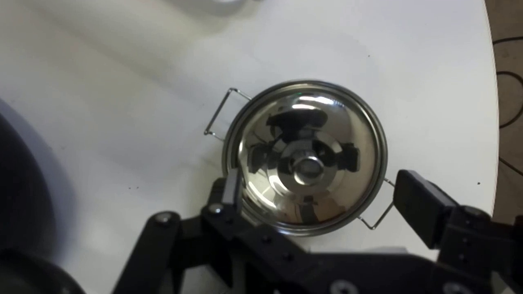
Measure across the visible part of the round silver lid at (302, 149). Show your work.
Actual size ≈ 9.7 cm
Edges: (271, 87), (341, 225)
Size in pixels = √((341 − 271)² + (225 − 87)²) = 155 px
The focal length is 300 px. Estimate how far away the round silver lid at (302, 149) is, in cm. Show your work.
Depth = focal length × actual size ÷ size in pixels = 300 × 9.7 ÷ 155 = 18.8 cm
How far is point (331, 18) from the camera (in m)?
0.199
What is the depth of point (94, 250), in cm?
23.8
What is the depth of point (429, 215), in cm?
13.1
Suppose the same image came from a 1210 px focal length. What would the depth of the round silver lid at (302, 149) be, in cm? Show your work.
Depth = focal length × actual size ÷ size in pixels = 1210 × 9.7 ÷ 155 = 75.7 cm
